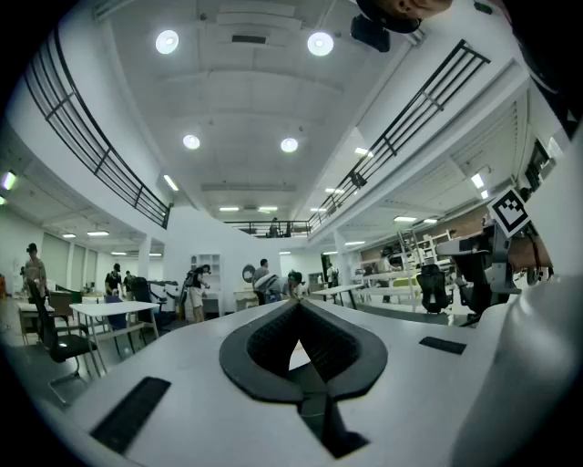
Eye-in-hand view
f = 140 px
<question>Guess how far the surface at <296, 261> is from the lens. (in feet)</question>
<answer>23.7</answer>
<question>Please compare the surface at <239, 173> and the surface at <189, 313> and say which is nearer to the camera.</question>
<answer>surface at <189, 313></answer>
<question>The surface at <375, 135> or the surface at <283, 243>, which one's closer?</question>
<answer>surface at <375, 135></answer>
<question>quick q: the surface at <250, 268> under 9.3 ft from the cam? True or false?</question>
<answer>False.</answer>
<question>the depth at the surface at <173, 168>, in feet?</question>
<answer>13.6</answer>
